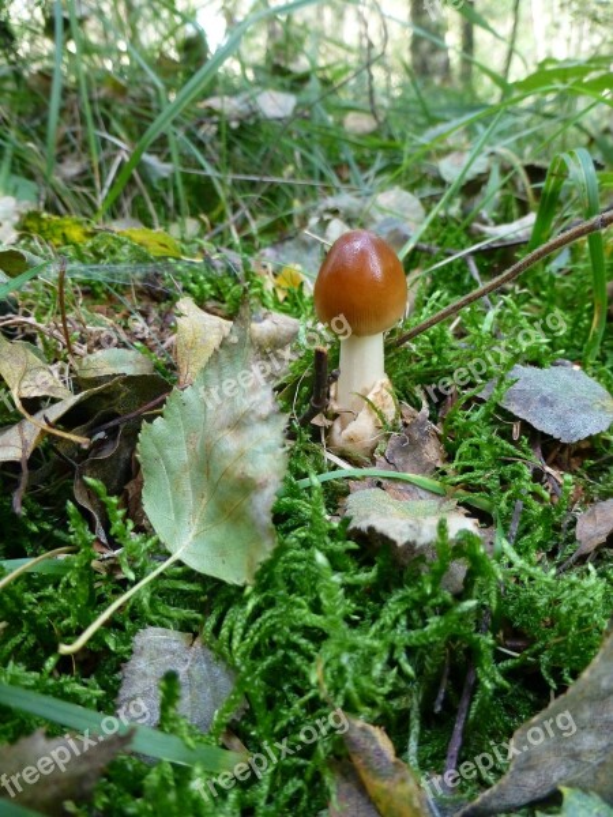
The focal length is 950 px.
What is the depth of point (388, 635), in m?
0.213
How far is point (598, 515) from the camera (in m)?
0.252
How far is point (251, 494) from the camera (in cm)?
22.0
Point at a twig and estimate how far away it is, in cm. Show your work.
Position in the image: (463, 708)
Edges: (444, 787), (486, 610)
Apparent size = √((486 − 444)² + (787 − 610)²) = 182 px
Physical size ≈ 3.9 cm
Distance = focal length × physical size / apparent size = 950 × 3.9 / 182 = 20.4 cm
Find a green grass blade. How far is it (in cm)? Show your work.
Position in the image: (595, 245)
Edges: (566, 153), (595, 354)
Apparent size = √((595 − 566)² + (354 − 153)²) = 203 px
Physical size ≈ 7.1 cm
Distance = focal length × physical size / apparent size = 950 × 7.1 / 203 = 33.2 cm
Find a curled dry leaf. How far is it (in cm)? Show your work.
Position in the image: (215, 465)
Edges: (207, 573), (243, 312)
Apparent size = √((243 − 207)² + (573 − 312)²) = 263 px
Physical size ≈ 6.4 cm
Distance = focal length × physical size / apparent size = 950 × 6.4 / 263 = 23.1 cm
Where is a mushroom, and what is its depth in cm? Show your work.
Position in the image: (360, 307)
Edges: (345, 424), (363, 230)
Apparent size = √((363 − 345)² + (424 − 230)²) = 195 px
Physical size ≈ 5.8 cm
Distance = focal length × physical size / apparent size = 950 × 5.8 / 195 = 28.3 cm
